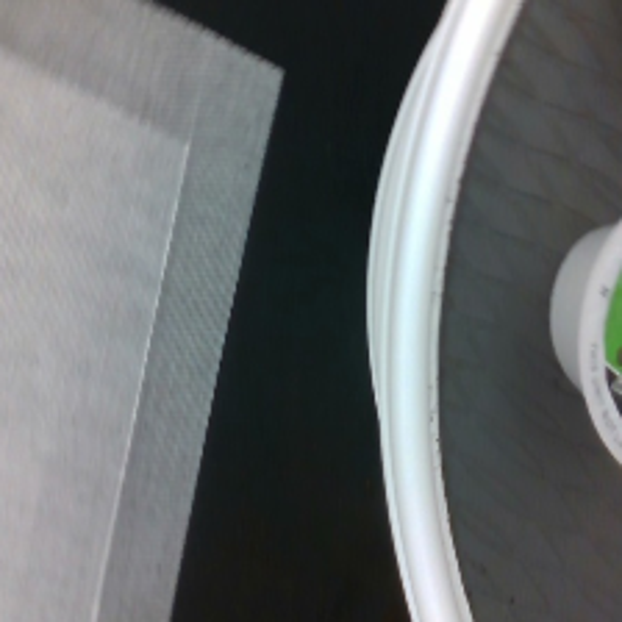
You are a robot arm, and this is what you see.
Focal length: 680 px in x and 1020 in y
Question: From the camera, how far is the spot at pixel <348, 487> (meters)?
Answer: 0.398 metres

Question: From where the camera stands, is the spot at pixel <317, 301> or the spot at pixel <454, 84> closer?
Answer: the spot at pixel <454, 84>

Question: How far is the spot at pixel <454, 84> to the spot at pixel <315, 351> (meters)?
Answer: 0.205 metres

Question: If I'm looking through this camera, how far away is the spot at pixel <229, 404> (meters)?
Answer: 0.399 metres

